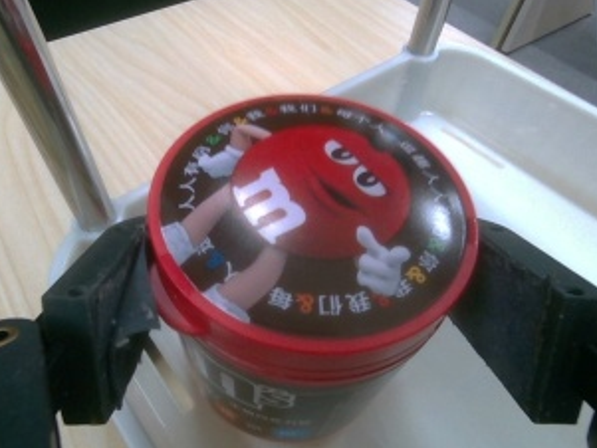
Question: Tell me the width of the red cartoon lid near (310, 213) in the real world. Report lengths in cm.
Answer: Around 6.4 cm across.

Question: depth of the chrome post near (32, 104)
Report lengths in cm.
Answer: It's roughly 9.9 cm from the lens.

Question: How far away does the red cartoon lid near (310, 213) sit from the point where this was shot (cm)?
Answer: It's 8.1 cm away.

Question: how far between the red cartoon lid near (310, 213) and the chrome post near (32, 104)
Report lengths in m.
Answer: Around 0.069 m.

